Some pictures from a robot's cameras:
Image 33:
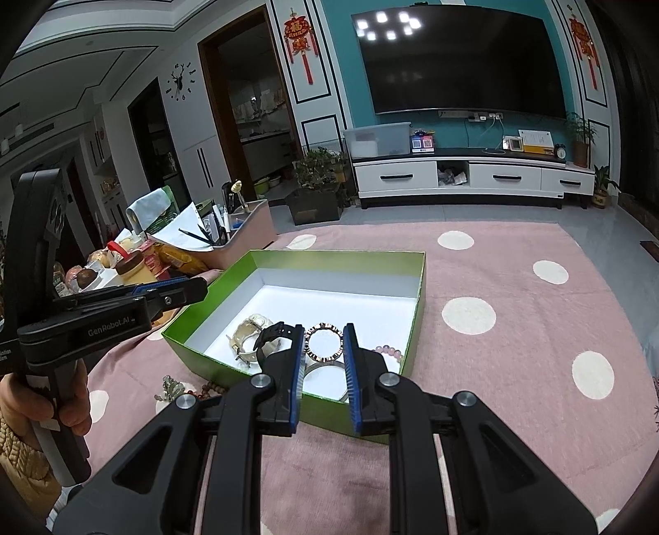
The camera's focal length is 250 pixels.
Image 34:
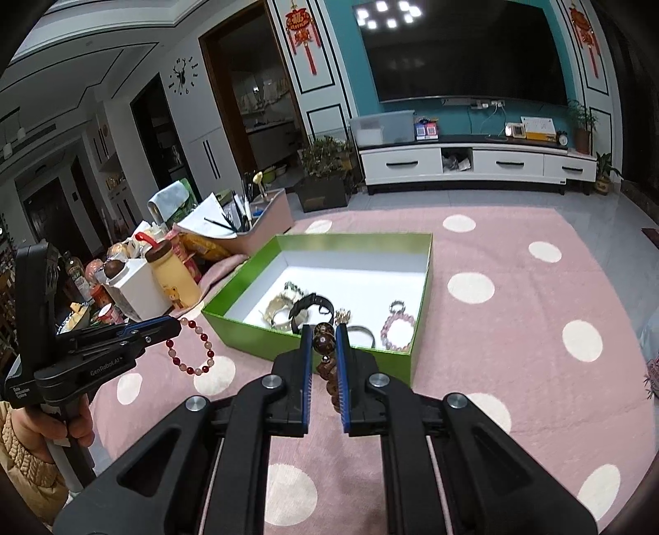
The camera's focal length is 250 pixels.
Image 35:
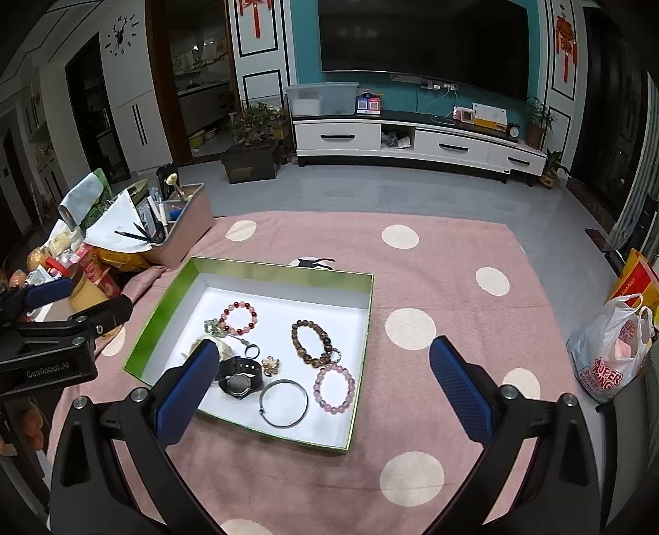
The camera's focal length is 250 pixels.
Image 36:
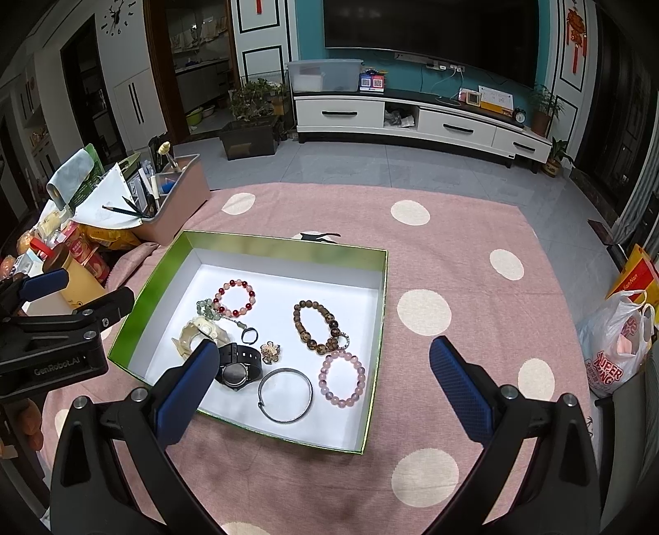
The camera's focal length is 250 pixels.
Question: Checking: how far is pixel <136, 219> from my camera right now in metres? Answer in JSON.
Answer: {"result_m": 0.36}

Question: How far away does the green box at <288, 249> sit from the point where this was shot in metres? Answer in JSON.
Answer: {"result_m": 0.30}

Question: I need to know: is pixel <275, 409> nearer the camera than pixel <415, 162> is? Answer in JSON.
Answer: {"result": true}

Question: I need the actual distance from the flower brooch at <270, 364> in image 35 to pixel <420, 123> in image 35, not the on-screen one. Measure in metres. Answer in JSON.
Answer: {"result_m": 1.74}

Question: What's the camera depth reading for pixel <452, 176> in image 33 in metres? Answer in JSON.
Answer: {"result_m": 1.60}

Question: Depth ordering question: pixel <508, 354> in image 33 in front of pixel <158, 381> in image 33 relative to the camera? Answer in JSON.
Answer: {"result": true}

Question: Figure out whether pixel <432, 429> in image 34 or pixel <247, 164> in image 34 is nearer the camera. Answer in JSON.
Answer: {"result": "pixel <432, 429> in image 34"}

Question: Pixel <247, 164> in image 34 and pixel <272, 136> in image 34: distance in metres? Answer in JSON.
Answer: {"result_m": 0.94}

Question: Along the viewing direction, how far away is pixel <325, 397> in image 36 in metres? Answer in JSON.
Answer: {"result_m": 0.24}

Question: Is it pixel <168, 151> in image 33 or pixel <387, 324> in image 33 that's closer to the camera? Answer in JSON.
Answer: {"result": "pixel <387, 324> in image 33"}

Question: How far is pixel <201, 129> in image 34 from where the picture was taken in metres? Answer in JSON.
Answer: {"result_m": 2.36}

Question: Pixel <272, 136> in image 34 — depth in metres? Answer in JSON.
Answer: {"result_m": 3.25}

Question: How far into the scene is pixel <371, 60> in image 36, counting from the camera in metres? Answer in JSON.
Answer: {"result_m": 1.38}

